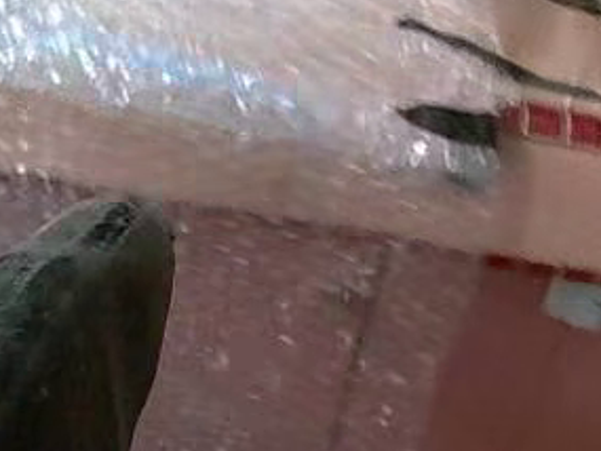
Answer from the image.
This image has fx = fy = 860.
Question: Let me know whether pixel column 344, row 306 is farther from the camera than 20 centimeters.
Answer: Yes

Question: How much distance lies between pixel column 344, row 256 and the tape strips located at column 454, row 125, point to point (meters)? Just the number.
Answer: 0.080

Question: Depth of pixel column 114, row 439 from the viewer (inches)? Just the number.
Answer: 3.3

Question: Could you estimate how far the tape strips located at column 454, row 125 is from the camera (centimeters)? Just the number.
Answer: 34.0

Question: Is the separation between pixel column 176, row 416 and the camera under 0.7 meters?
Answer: Yes

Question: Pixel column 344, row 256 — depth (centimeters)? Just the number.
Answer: 38.0

